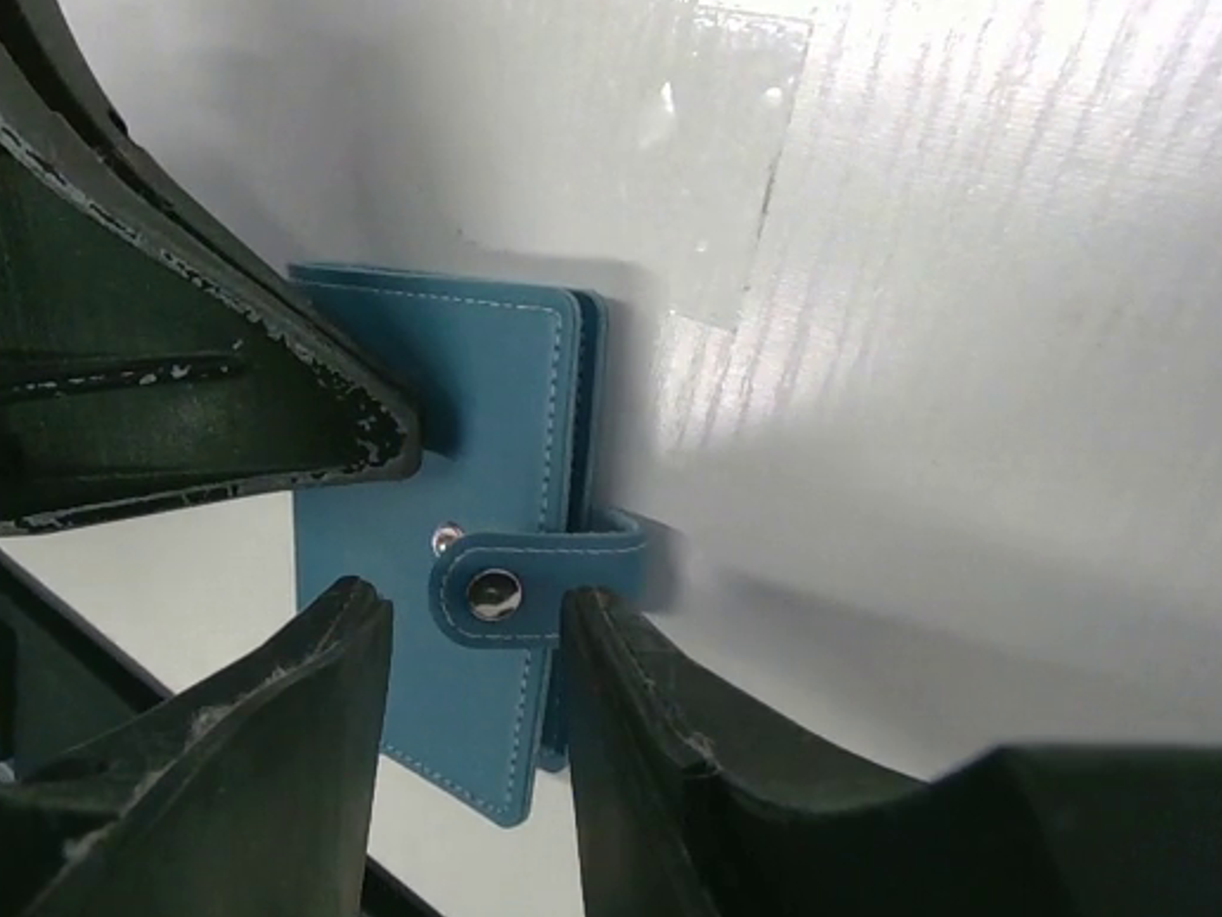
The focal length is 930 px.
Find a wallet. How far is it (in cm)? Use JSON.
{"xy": [477, 546], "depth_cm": 16.0}
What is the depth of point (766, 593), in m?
0.165
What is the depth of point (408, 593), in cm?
19.7
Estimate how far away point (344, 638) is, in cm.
11.2
